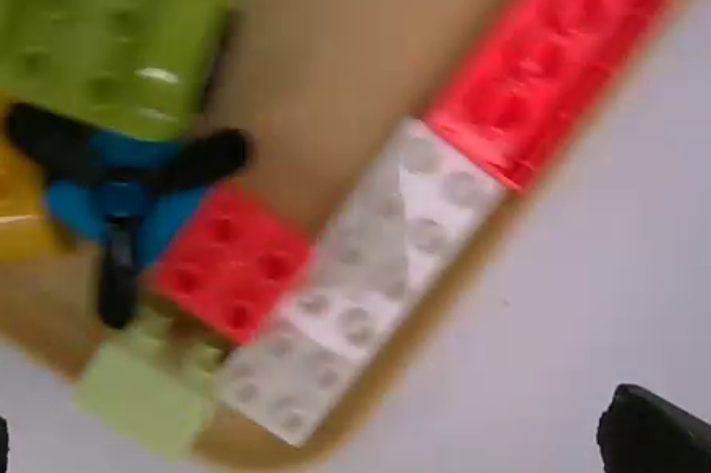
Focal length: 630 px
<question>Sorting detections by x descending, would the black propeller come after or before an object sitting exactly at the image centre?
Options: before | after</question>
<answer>after</answer>
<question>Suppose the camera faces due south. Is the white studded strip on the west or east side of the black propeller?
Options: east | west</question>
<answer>west</answer>
